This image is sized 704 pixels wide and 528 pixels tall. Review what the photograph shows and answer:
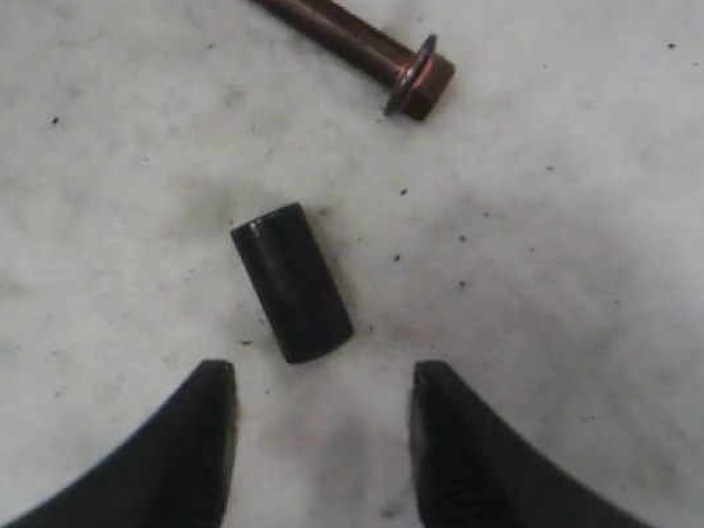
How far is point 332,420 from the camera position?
0.537 feet

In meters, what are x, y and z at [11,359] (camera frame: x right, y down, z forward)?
(-0.084, 0.023, 0.155)

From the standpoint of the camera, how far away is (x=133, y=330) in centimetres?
15.7

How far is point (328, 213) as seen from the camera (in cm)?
15.7

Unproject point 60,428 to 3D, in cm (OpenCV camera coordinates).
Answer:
(-7.2, 4.1, 15.9)

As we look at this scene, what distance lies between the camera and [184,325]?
0.158 meters

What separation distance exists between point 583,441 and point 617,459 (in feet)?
0.033

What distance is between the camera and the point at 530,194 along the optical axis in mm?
160

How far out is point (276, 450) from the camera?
0.164 meters

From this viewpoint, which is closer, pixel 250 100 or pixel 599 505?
pixel 599 505

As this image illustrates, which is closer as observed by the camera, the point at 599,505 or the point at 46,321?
the point at 599,505

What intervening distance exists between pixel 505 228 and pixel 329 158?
47mm

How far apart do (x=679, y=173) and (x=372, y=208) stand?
7.7 centimetres

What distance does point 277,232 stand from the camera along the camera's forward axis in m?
0.142

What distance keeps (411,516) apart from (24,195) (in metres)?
0.126

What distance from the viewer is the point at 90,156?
0.493 feet

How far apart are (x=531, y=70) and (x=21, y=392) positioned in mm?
148

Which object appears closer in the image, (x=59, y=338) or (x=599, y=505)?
(x=599, y=505)

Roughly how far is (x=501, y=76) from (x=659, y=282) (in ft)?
0.216

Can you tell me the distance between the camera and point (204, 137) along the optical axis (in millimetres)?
152

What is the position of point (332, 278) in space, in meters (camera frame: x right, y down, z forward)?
(-0.005, 0.004, 0.150)
